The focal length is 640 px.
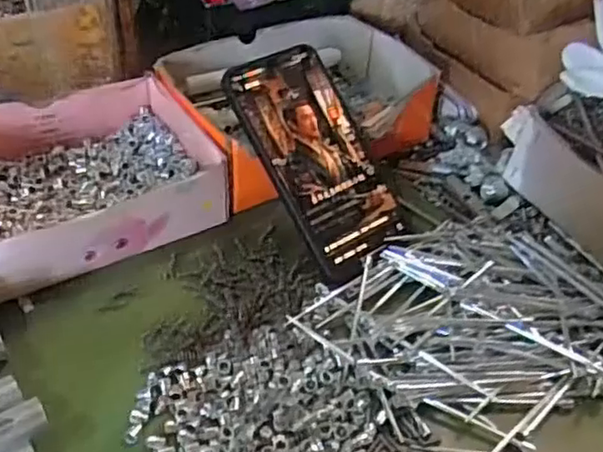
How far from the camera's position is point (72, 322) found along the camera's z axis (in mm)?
390

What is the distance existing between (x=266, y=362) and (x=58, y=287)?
14.9 cm

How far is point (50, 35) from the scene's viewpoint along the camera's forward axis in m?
0.465

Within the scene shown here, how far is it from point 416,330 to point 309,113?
0.542ft

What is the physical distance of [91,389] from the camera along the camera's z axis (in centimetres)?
35.6

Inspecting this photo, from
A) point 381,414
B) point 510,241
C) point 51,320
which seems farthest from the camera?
point 510,241

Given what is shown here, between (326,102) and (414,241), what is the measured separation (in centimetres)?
11.4

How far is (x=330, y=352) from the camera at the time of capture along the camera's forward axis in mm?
376

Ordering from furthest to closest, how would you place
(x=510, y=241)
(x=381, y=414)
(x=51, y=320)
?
1. (x=510, y=241)
2. (x=51, y=320)
3. (x=381, y=414)

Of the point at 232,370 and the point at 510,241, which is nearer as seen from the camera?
the point at 232,370

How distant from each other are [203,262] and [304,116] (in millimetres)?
121

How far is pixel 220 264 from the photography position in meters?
0.425

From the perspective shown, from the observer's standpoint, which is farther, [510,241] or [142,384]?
[510,241]

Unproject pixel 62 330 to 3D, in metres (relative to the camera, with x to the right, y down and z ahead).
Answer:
(-0.146, 0.064, 0.387)

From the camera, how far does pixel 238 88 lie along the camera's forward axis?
42.3 centimetres

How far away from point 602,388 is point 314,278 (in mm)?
180

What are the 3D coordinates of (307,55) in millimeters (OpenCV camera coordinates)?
(4, -120, 446)

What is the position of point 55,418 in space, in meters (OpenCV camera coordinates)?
(-0.133, 0.104, 0.343)

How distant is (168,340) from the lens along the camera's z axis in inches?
14.95

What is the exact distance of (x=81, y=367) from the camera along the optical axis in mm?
367

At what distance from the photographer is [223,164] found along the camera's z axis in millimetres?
426

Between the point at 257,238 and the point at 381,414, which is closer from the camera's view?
the point at 381,414

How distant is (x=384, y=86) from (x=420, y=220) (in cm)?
15.7
